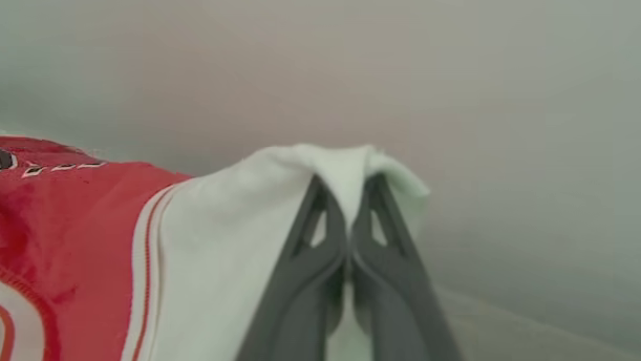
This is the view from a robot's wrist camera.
distance camera the spot at 189,47
=> Roughly 0.422m.
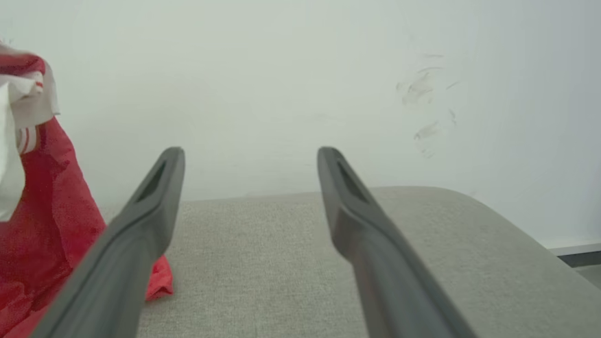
distance camera the spot at 261,22
=> Roughly 0.555m.
